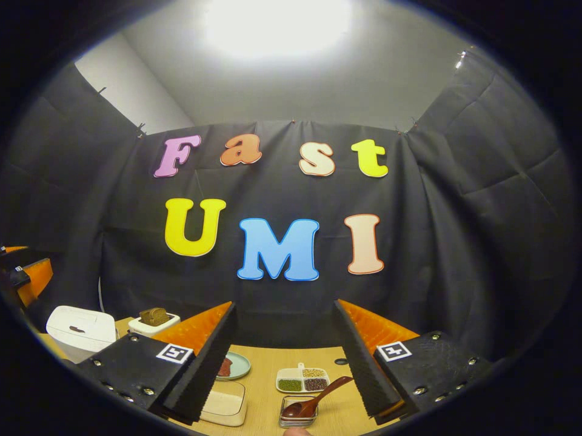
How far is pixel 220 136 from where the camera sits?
3.281 ft

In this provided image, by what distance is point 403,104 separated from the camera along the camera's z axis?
1.64 meters

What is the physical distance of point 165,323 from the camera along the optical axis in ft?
1.50

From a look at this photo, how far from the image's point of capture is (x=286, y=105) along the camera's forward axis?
2032 mm

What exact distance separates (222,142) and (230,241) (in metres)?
0.64

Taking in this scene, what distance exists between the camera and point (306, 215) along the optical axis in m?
0.86

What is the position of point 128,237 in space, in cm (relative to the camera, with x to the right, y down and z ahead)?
(-88.4, 11.9, 78.0)

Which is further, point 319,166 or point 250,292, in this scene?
point 319,166

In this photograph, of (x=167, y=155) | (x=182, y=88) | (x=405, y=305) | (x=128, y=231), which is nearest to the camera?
(x=405, y=305)

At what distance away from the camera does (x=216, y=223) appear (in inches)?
32.73

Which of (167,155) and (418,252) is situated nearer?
(418,252)

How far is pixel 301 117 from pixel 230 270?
230.7 centimetres

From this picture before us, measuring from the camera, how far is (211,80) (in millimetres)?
1589

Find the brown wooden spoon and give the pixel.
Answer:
(312,396)

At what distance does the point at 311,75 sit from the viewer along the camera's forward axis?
5.045ft

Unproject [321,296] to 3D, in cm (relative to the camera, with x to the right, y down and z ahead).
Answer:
(12.8, 37.1, 74.8)

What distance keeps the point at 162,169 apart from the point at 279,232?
0.78 meters

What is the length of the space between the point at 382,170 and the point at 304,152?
1.422 ft
